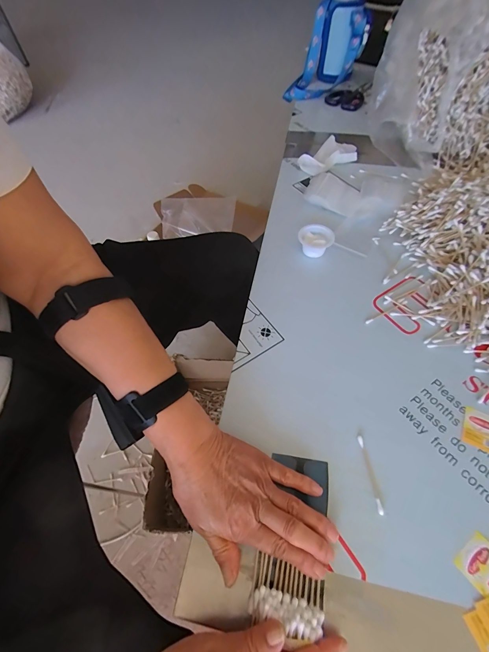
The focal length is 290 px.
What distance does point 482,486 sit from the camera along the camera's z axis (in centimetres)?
29.5

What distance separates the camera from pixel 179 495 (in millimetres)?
270

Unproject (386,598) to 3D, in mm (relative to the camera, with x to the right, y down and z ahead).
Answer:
(123, 236, 254)

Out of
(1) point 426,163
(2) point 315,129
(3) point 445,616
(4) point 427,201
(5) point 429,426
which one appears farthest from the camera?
(2) point 315,129

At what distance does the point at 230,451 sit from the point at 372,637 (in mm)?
184

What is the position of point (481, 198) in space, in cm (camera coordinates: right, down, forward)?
(33.8, -18.2, 41.9)

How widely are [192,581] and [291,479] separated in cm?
12.5

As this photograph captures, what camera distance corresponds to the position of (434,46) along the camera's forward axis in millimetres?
511

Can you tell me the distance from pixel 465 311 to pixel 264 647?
417 millimetres

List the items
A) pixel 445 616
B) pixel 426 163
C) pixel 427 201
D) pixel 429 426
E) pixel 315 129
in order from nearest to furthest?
pixel 445 616
pixel 429 426
pixel 427 201
pixel 426 163
pixel 315 129

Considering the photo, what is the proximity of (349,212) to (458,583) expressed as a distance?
0.49 meters

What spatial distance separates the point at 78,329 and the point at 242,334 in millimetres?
203

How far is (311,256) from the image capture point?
0.46 meters

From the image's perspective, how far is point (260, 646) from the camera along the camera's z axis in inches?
8.58

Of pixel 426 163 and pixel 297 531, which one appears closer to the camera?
pixel 297 531

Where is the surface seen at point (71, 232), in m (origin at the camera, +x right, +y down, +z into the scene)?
(-0.144, -0.078, 0.244)

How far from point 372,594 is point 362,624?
2.2cm

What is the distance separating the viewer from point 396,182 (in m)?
0.55

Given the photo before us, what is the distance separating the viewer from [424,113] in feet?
1.74

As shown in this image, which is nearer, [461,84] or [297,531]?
[297,531]

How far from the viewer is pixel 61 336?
0.25 metres

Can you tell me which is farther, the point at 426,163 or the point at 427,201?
the point at 426,163

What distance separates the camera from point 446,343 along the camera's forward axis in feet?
1.23
